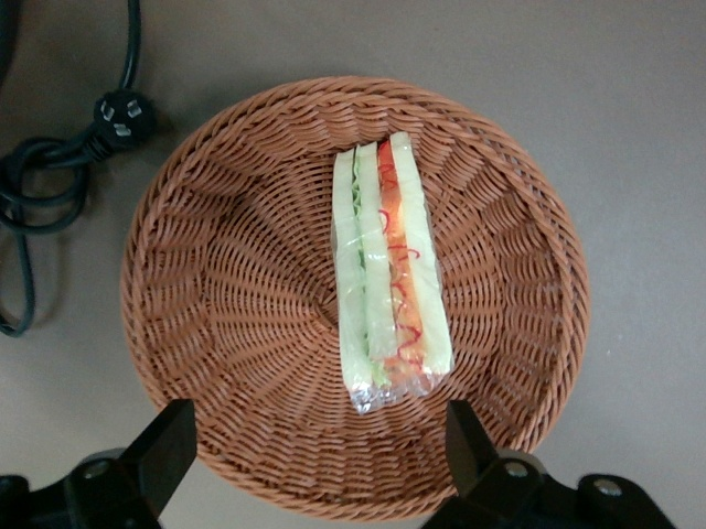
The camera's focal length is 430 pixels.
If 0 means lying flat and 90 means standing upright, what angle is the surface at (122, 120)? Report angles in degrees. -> ~39°
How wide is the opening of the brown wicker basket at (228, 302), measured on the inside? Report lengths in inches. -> ~10.7 inches
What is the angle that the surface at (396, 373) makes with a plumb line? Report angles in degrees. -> ~84°
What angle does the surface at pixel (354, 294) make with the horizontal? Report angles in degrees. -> ~47°
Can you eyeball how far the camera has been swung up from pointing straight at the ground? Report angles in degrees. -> ~14°
